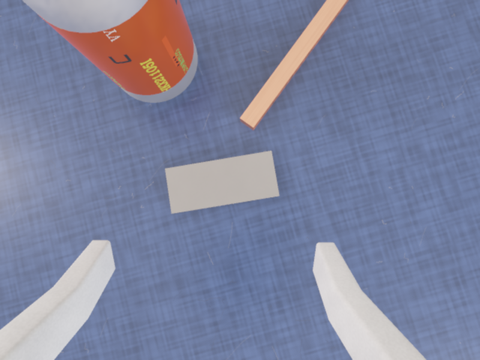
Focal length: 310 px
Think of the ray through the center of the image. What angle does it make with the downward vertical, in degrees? 5
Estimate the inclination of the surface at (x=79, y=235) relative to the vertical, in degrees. 90
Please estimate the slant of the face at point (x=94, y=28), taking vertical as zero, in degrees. 1
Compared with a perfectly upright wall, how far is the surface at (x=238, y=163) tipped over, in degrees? 90
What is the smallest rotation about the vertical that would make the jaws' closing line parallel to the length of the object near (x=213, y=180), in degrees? 10
